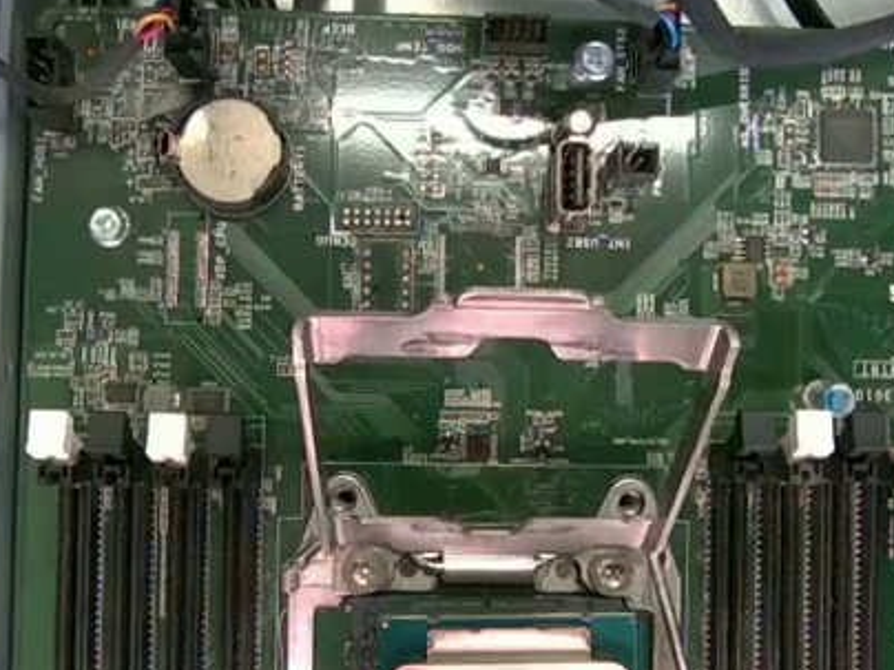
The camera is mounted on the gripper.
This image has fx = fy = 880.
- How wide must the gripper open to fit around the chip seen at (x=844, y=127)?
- 11 mm
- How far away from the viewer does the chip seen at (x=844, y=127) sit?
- 177 mm
